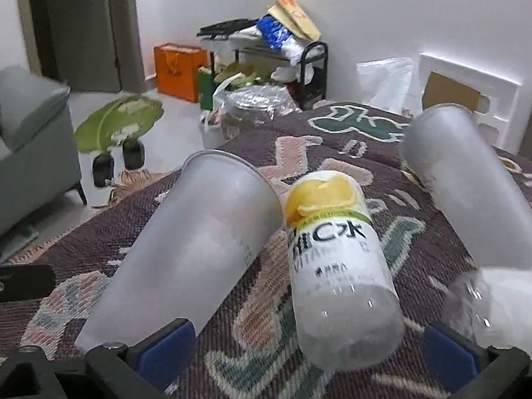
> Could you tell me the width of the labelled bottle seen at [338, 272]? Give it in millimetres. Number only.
59
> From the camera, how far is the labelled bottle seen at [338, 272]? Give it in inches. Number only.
8.5
